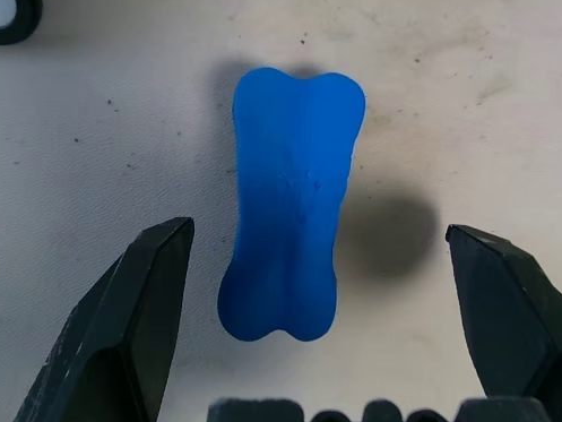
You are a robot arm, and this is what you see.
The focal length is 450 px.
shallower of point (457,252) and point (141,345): Point (141,345).
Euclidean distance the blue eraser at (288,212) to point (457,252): 0.046 m.
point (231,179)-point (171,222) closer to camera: Point (171,222).
